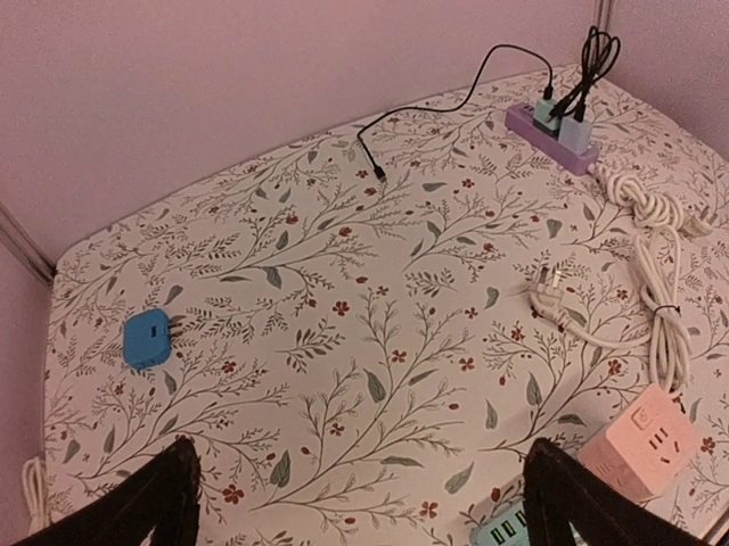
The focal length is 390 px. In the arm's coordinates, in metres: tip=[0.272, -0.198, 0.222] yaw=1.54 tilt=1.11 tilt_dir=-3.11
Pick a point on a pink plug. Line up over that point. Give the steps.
Pink plug: pixel (639, 452)
Going straight down, the gripper lands at: (391, 510)
Gap right in the image ≈ 0.163 m
Gap up in the image ≈ 0.008 m
Image right, in the arm's axes = (cos(yaw), sin(yaw)) = (cos(1.54), sin(1.54)) = (0.031, 1.000)
Image up, in the arm's axes = (-sin(yaw), cos(yaw)) = (-1.000, 0.031)
Move = gap right * image right + gap up * image up = 0.163 * (0.031, 1.000) + 0.008 * (-1.000, 0.031) = (-0.003, 0.163) m
New position = tip + move = (0.272, -0.198) + (-0.003, 0.163) = (0.269, -0.035) m
Distance to move = sqrt((-0.003)^2 + 0.163^2) = 0.163 m
Lined up before the move (within 0.02 m)? 0.163 >= 0.02, so no
